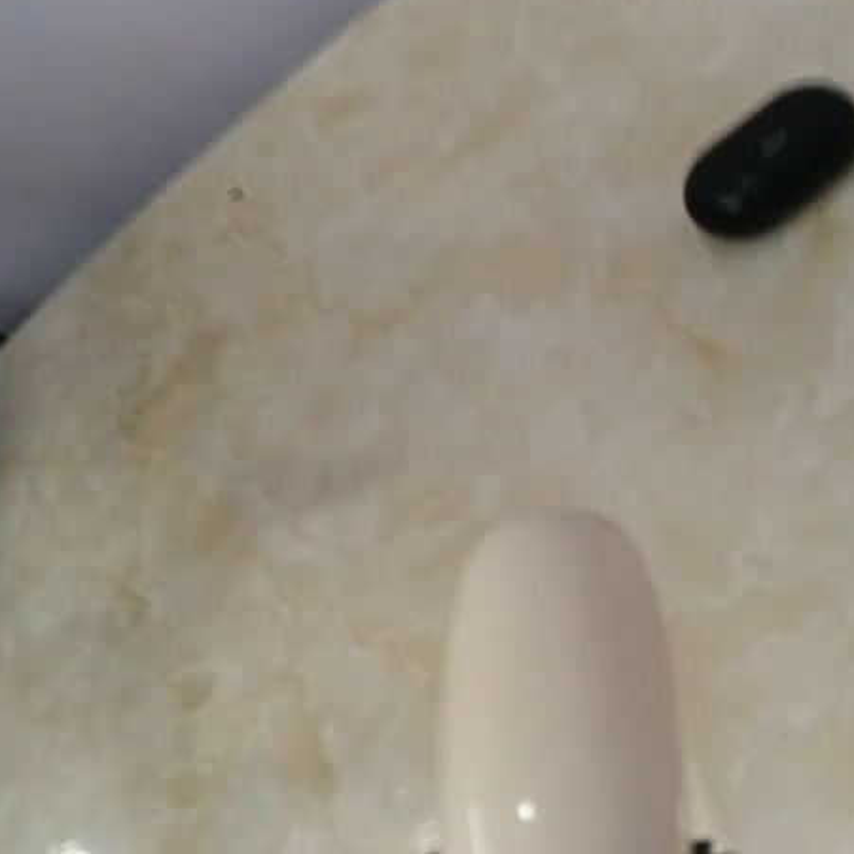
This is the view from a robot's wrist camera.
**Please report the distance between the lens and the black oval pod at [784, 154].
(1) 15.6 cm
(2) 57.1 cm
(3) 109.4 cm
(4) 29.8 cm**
(4) 29.8 cm

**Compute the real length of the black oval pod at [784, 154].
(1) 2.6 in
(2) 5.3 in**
(1) 2.6 in

